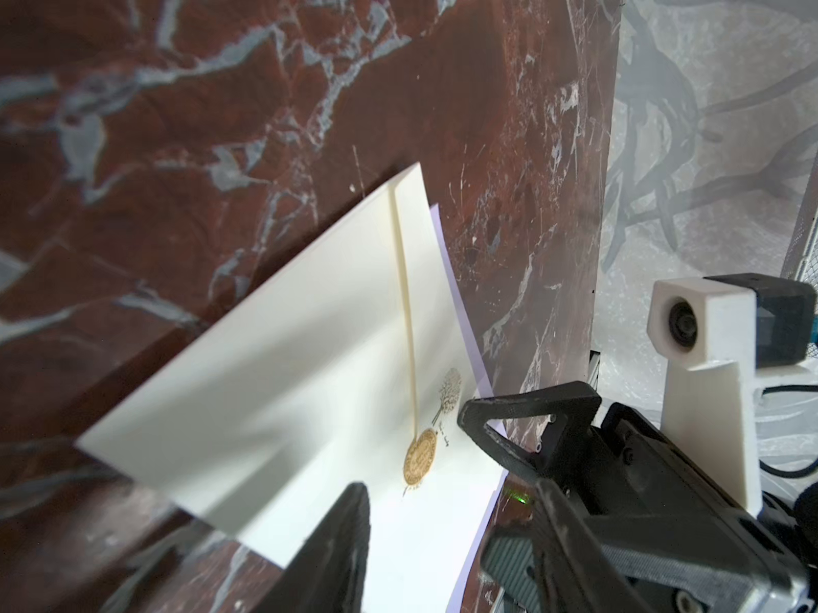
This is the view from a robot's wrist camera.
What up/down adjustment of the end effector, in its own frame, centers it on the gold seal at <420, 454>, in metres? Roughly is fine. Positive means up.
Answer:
-0.05
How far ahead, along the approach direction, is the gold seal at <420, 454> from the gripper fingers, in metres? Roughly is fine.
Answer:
0.05
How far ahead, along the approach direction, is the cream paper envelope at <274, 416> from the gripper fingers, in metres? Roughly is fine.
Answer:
0.01
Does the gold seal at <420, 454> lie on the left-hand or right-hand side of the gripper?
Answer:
left
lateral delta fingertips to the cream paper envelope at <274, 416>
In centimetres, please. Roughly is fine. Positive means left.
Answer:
5
